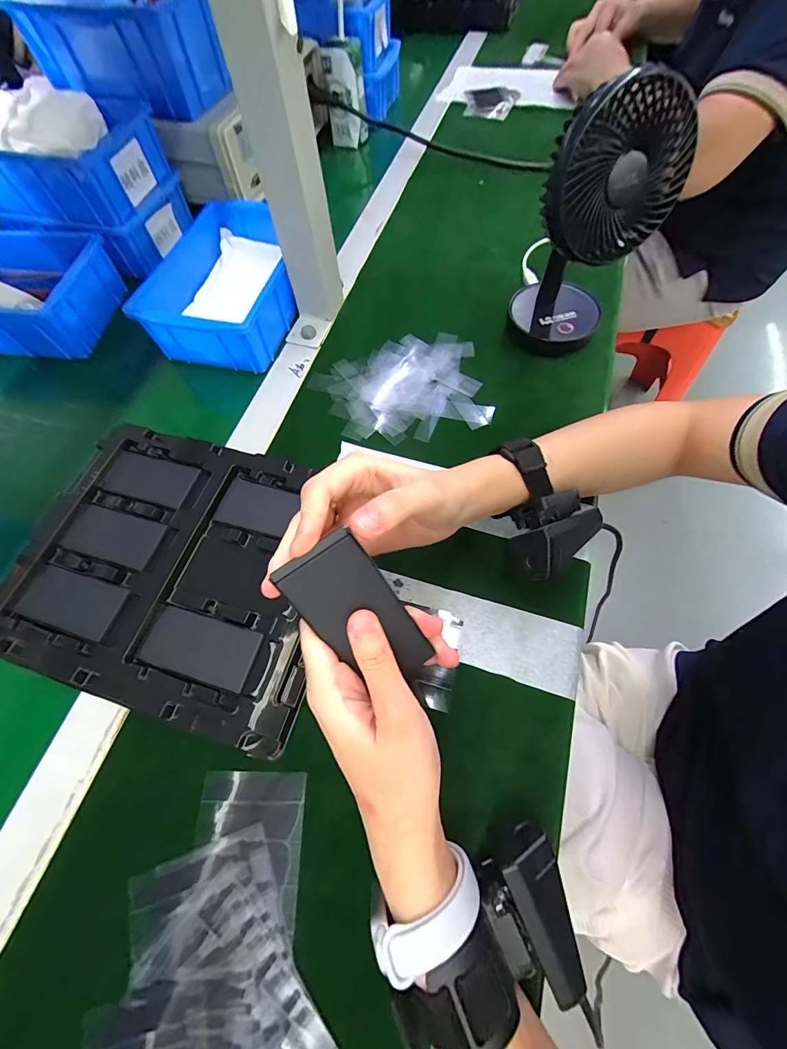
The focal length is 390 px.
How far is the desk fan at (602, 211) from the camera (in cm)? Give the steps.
Edges: (663, 65), (539, 355)
Real span ≈ 27.1 cm
Span in the image = sqrt((663 - 539)^2 + (355 - 65)^2) = 315 px
Distance from the camera = focal length * real span / span in the image = 390 * 27.1 / 315 = 33.6 cm
